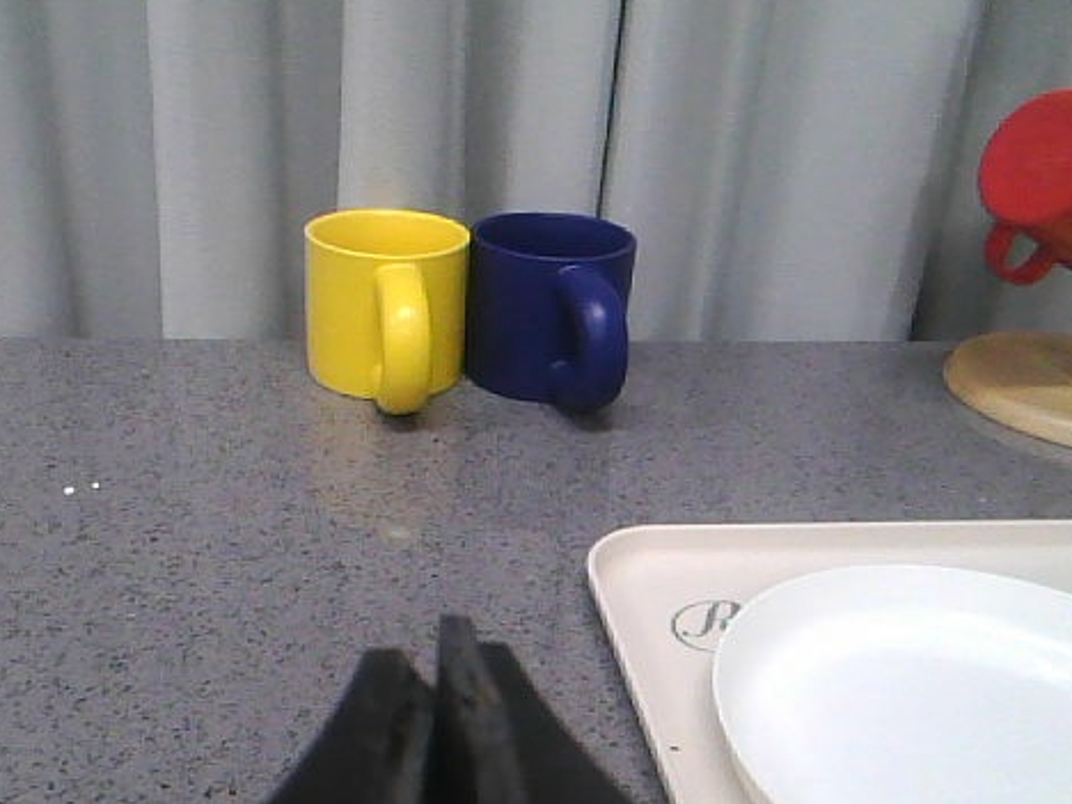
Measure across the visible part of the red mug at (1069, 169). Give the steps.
Actual span ≈ 8.3 cm
Endpoints: (1069, 90), (1069, 266)
Span in the image = 266 - 90 = 176 px
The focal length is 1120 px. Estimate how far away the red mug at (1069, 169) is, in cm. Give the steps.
Distance = focal length · actual span / span in the image = 1120 · 8.3 / 176 = 52.8 cm
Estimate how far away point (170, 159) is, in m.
0.62
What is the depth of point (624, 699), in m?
0.39
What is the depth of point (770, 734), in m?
0.37
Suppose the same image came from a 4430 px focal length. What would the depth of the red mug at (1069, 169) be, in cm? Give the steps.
Distance = focal length · actual span / span in the image = 4430 · 8.3 / 176 = 208.9 cm
